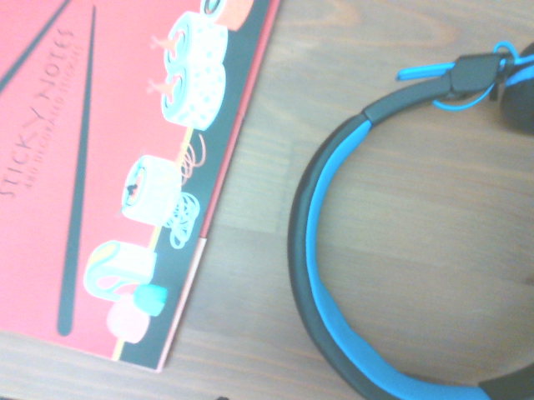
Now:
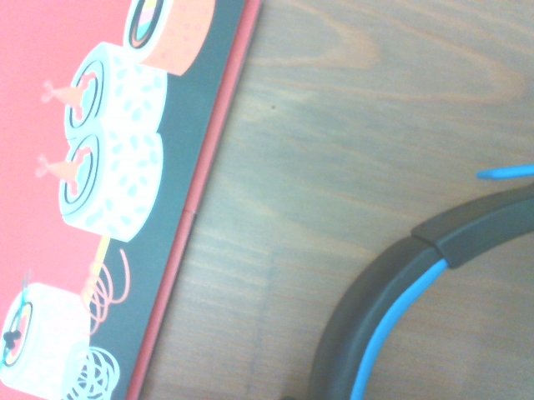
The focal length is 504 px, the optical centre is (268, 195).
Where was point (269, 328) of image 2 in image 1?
[291, 189]
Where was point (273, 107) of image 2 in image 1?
[292, 51]
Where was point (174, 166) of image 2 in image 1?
[231, 84]
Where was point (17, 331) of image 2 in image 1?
[136, 184]
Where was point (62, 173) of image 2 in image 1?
[163, 90]
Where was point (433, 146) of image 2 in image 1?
[396, 75]
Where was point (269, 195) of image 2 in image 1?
[290, 106]
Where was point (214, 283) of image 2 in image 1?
[255, 162]
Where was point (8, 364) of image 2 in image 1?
[129, 204]
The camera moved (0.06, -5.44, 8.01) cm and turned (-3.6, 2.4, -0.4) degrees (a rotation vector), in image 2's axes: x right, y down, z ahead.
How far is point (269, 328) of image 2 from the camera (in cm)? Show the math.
In image 1: (291, 189)
Lens distortion: small
With the camera's turn undone = (291, 189) rotated by (3.6, -2.4, 0.4) degrees = (270, 157)
Parallax in y = 157 - 328 = -171 px
Pixels from centre = 157 - 195 = -38 px
Depth = (focal length · move down - pixels from centre · move ahead) / parallax = (504 · (-5.44) - (-38) · 8.01) / (-171) = (-2741.76 - (-304.38)) / (-171) = -2437.38 / (-171) = 14.3 cm
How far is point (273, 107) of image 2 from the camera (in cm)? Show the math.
In image 1: (292, 51)
Lens distortion: small
With the camera's turn undone = (292, 51) rotated by (3.6, -2.4, 0.4) degrees = (272, 16)
Parallax in y = 16 - 107 = -91 px
Pixels from centre = 16 - 195 = -179 px
Depth = (focal length · move down - pixels from centre · move ahead) / parallax = (504 · (-5.44) - (-179) · 8.01) / (-91) = (-2741.76 - (-1433.79)) / (-91) = -1307.97 / (-91) = 14.4 cm
